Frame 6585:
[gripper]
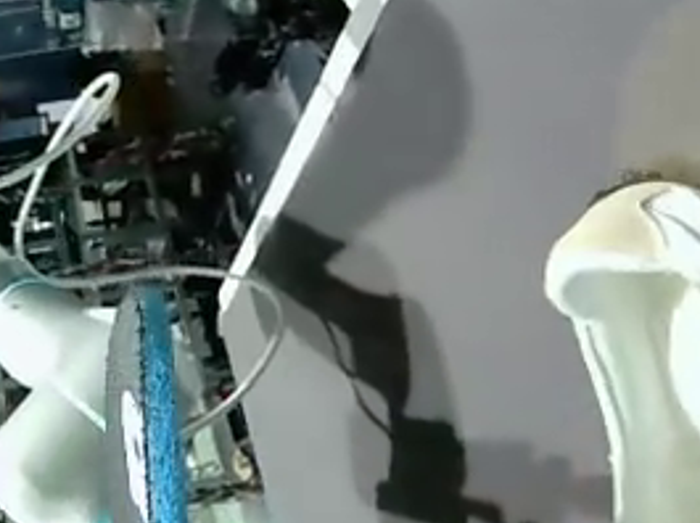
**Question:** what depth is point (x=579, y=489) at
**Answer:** The camera is 31.5 centimeters from point (x=579, y=489).

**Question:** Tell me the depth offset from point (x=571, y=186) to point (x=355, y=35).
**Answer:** 17.3 centimeters more distance.

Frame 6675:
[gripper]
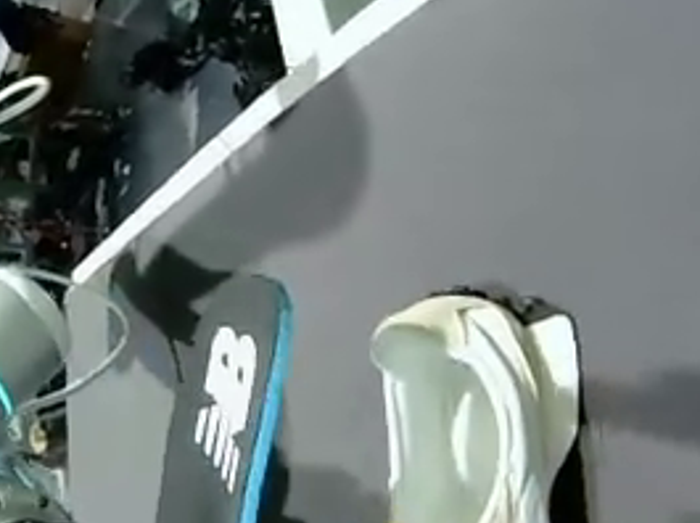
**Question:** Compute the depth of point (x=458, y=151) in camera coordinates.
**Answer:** The depth is 39.6 centimeters.

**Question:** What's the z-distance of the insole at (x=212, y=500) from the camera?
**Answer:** Estimated at 17.1 centimeters.

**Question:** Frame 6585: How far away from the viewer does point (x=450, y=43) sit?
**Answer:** Roughly 37.6 centimeters from the viewpoint.

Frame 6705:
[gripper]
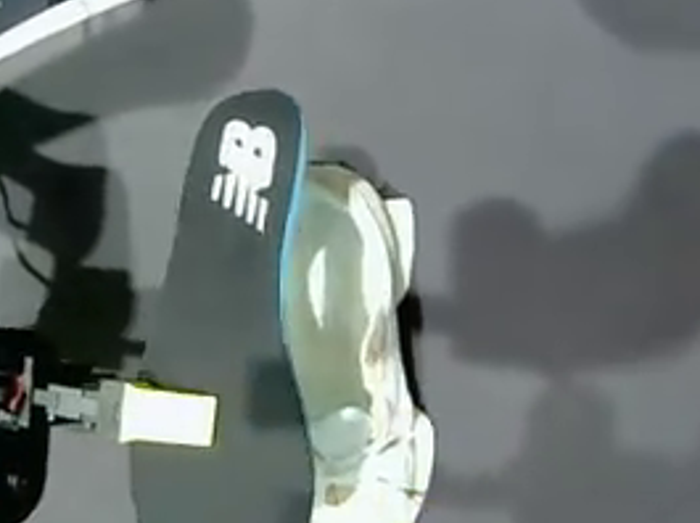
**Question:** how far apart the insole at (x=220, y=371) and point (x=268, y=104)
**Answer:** Roughly 13.2 centimeters in a straight line.

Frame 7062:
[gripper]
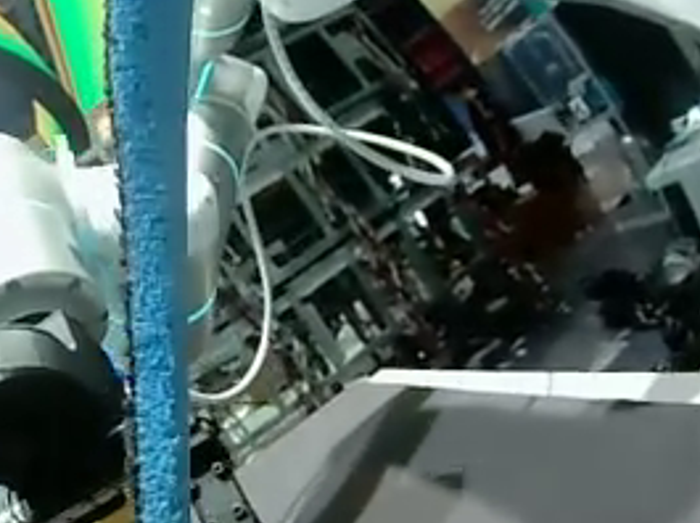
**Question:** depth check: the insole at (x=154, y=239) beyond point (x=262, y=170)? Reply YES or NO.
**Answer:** NO

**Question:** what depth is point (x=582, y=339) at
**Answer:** Maybe 232.1 centimeters.

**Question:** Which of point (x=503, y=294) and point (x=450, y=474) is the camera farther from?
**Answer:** Point (x=503, y=294) is farther.

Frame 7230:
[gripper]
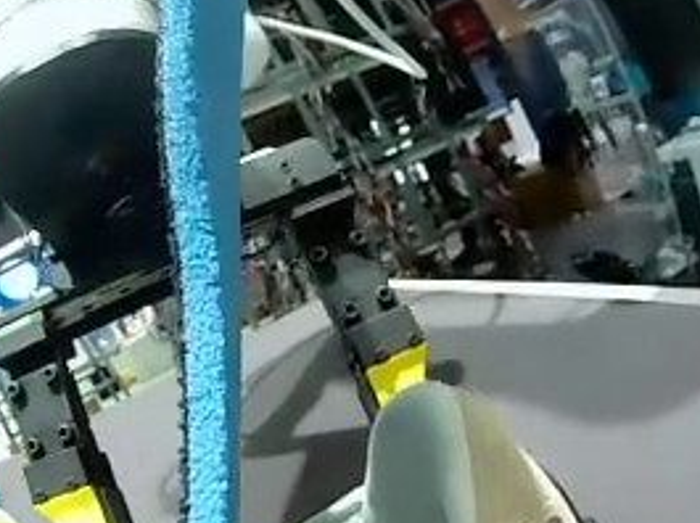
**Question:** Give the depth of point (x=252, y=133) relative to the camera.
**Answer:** That's 231.6 centimeters.

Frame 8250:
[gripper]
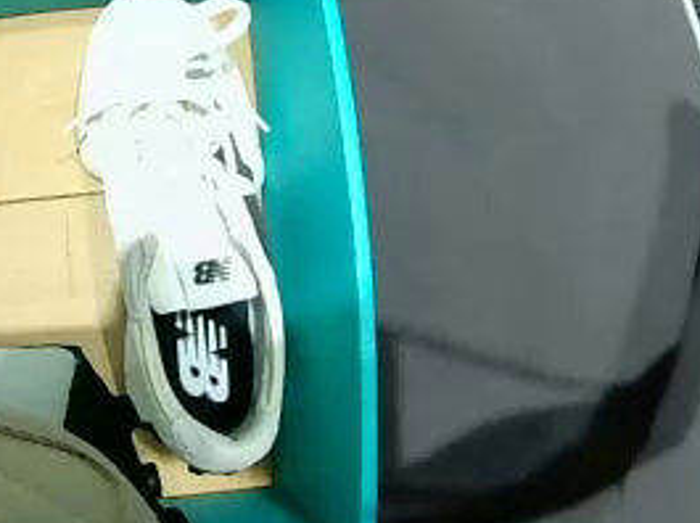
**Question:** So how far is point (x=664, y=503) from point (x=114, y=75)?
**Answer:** About 69.1 centimeters.

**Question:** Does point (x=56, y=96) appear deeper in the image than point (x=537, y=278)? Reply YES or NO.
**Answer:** NO

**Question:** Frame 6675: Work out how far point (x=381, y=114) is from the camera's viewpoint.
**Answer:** Point (x=381, y=114) sits about 45.2 centimeters away.

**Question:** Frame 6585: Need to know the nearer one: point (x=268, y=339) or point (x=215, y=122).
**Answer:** Point (x=268, y=339), I think.

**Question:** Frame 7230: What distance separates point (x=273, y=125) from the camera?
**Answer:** Looks like 233.4 centimeters.

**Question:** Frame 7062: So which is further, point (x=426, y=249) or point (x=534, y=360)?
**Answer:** I think point (x=426, y=249).

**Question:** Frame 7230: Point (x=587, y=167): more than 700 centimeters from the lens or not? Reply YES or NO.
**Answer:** NO

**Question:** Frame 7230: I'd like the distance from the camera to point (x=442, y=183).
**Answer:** Close to 284.3 centimeters.

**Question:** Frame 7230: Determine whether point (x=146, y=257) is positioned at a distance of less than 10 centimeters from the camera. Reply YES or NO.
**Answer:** NO

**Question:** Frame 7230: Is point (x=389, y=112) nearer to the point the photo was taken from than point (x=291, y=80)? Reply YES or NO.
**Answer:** NO

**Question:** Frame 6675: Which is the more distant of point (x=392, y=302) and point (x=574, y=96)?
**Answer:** Point (x=392, y=302), I'd say.

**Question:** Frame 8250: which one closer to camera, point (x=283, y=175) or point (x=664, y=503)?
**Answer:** The closer one is point (x=283, y=175).

